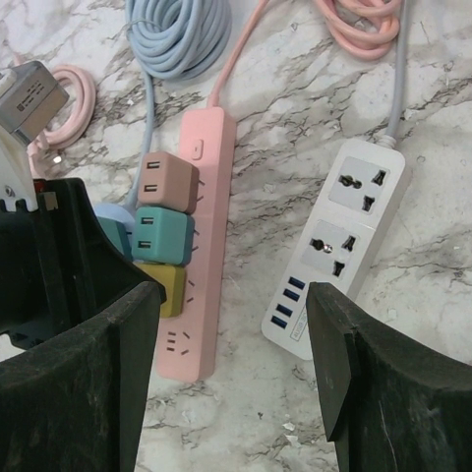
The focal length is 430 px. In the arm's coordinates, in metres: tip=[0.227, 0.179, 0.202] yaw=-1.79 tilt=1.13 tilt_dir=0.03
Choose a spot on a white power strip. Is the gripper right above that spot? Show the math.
White power strip: pixel (362, 192)
Spot straight below the gripper: (361, 307)
Offset right in the picture ~ 0.013 m
Offset up in the picture ~ 0.077 m
Picture right, in the arm's axes = (cos(yaw), sin(yaw)) = (cos(-1.79), sin(-1.79)) = (-0.217, -0.976)
Picture up, in the arm's axes = (-sin(yaw), cos(yaw)) = (0.976, -0.217)
Move = offset right * picture right + offset up * picture up = 0.013 * (-0.217, -0.976) + 0.077 * (0.976, -0.217) = (0.072, -0.029) m
Target = tip + move = (0.227, 0.179) + (0.072, -0.029) = (0.299, 0.150) m
Distance to move = sqrt(0.072**2 + (-0.029)**2) = 0.078 m
Lined up (within 0.02 m)? 0.078 >= 0.02, so no
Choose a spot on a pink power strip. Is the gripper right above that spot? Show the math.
Pink power strip: pixel (185, 346)
Spot straight below the gripper: (361, 307)
Offset right in the picture ~ -0.137 m
Offset up in the picture ~ -0.029 m
Picture right, in the arm's axes = (cos(yaw), sin(yaw)) = (cos(-1.79), sin(-1.79)) = (-0.217, -0.976)
Picture up, in the arm's axes = (-sin(yaw), cos(yaw)) = (0.976, -0.217)
Move = offset right * picture right + offset up * picture up = -0.137 * (-0.217, -0.976) + (-0.029) * (0.976, -0.217) = (0.001, 0.140) m
Target = tip + move = (0.227, 0.179) + (0.001, 0.140) = (0.228, 0.319) m
Distance to move = sqrt(0.001**2 + 0.140**2) = 0.140 m
Lined up (within 0.02 m)? 0.140 >= 0.02, so no
